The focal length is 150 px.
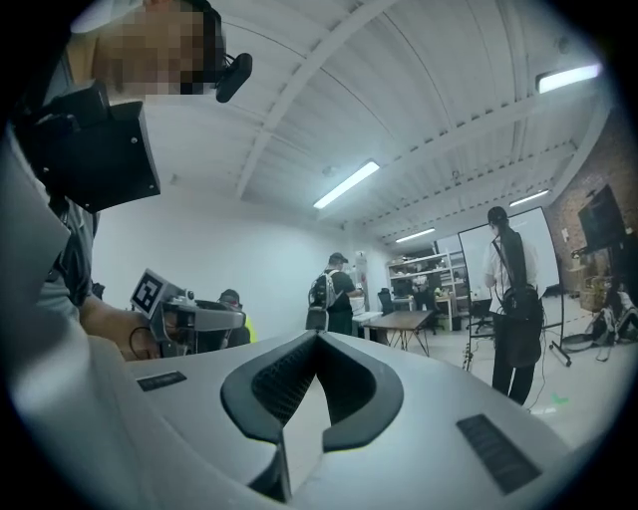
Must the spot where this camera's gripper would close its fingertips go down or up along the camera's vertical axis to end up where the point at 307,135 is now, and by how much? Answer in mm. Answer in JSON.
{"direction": "up", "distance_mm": 1648}

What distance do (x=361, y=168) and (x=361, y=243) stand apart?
9.738ft

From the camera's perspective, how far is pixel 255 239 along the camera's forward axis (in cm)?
277.9

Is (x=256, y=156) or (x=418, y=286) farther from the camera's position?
(x=418, y=286)

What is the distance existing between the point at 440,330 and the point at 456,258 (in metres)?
3.08

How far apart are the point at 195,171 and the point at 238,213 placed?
1.13 m

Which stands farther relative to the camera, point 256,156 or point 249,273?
point 249,273

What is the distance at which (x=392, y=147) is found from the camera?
6.456ft

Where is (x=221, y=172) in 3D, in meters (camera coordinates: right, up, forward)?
(-1.680, 1.385, 2.272)

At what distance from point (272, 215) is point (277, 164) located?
112.6 centimetres

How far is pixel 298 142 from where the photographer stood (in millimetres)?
1918

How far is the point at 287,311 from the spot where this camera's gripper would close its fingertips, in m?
3.00

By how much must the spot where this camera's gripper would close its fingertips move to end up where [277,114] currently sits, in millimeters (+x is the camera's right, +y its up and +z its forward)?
(-416, 1561, 1201)

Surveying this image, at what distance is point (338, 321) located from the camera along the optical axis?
6.325ft

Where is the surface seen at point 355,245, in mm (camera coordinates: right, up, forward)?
(1154, 139, 4342)

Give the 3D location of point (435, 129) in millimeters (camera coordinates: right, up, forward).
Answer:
(1748, 1769, 1511)

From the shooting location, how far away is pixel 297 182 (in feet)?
9.10

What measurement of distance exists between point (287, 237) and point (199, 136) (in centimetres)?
241.0

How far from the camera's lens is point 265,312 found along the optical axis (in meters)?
2.56

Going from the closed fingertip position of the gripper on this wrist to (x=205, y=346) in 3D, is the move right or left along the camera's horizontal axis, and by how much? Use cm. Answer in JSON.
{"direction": "left", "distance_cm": 19.1}

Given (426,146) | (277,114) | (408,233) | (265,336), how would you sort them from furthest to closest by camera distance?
(408,233) > (265,336) > (426,146) > (277,114)

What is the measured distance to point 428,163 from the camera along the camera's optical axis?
218.8 centimetres

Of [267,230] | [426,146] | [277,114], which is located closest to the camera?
[277,114]

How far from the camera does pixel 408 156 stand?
2029mm

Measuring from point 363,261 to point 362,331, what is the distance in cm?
208.2

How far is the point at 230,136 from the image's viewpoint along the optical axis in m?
1.65
